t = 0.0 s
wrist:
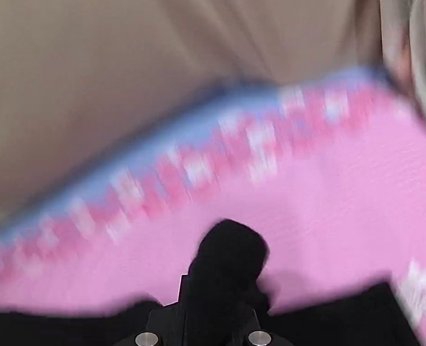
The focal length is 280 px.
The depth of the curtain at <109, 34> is 31.8 centimeters.
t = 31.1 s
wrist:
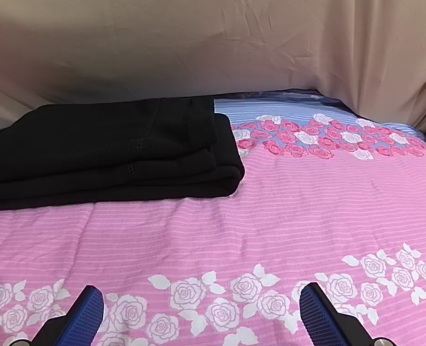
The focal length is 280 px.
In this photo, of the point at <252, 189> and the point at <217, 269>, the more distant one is the point at <252, 189>.
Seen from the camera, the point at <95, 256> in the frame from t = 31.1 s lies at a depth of 19.7 centimeters.
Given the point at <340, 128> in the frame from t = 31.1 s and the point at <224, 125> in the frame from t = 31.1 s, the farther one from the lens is the point at <340, 128> in the frame from t = 31.1 s.
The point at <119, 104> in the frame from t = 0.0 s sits 39.8 centimeters from the camera.
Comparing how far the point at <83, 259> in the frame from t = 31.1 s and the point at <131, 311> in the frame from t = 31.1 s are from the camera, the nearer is the point at <131, 311> in the frame from t = 31.1 s.
